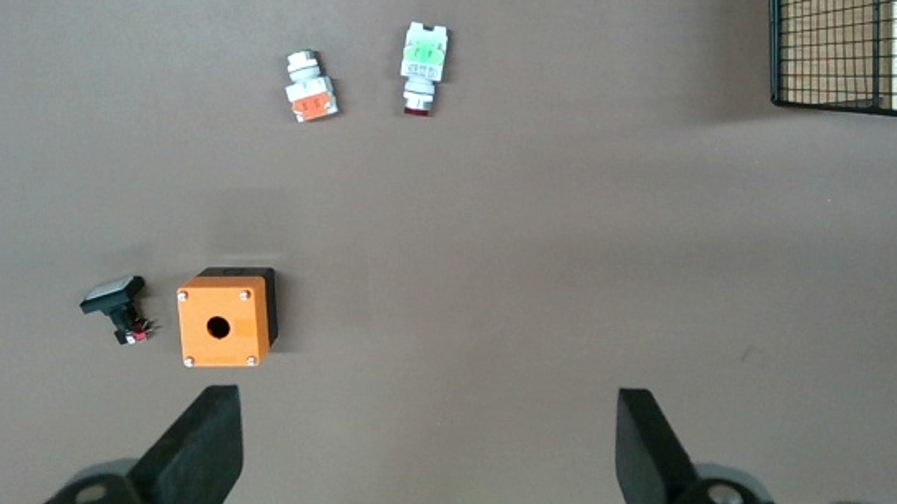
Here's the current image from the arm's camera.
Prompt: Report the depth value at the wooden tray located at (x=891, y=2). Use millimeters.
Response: 437 mm

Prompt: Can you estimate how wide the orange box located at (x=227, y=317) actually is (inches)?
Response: 3.4 in

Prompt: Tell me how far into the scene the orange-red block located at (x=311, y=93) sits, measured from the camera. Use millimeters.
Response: 583 mm

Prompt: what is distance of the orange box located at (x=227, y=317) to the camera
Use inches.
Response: 23.1 in

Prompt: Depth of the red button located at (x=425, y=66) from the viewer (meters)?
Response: 0.580 m

